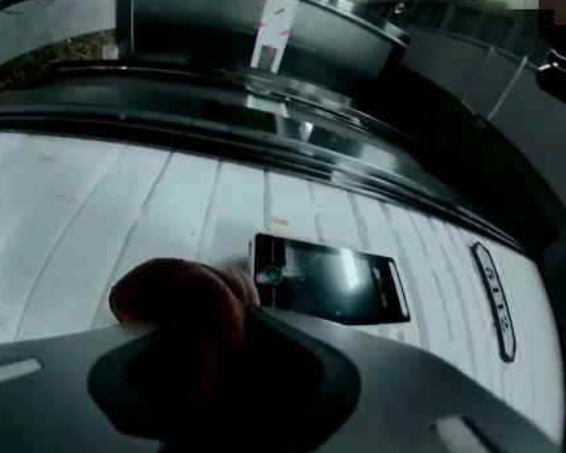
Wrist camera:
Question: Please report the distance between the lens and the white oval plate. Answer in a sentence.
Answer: I can't find the white oval plate in this picture.

Question: Locate the cloth with one point.
Answer: x=185, y=307

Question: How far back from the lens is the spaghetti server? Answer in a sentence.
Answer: There isn't a spaghetti server in this view.

Question: How far does the camera sit from point x=304, y=154? Answer in a sentence.
Answer: It's 0.250 metres away.

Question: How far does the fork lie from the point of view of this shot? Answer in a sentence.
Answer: I don't see the fork anywhere in the frame.

Question: Need depth of point x=101, y=201 from the camera. Tell me briefly.
Answer: 0.136 metres or so.

